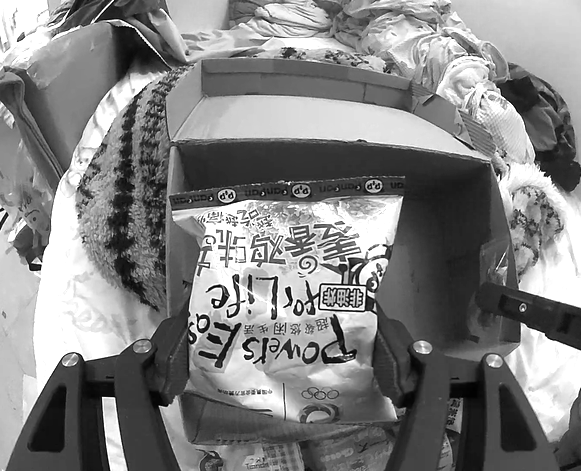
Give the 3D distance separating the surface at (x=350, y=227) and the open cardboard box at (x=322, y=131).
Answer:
Just about 4.3in.
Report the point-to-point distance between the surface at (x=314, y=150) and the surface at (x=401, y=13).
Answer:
Best guess: 43.6in.
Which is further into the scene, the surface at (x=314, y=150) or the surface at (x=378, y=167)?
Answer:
The farther one is the surface at (x=378, y=167).
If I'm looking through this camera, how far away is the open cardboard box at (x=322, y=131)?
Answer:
It's roughly 7.0in from the lens.
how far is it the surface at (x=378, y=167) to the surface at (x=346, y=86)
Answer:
They're about 6.7in apart.
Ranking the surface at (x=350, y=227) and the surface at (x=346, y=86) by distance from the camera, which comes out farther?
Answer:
It's the surface at (x=346, y=86).
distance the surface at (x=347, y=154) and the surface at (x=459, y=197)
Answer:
Looks like 6.5in.
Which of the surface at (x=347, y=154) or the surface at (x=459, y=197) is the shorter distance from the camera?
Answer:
Closer: the surface at (x=347, y=154)
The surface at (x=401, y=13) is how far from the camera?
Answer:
Maybe 28.7in.
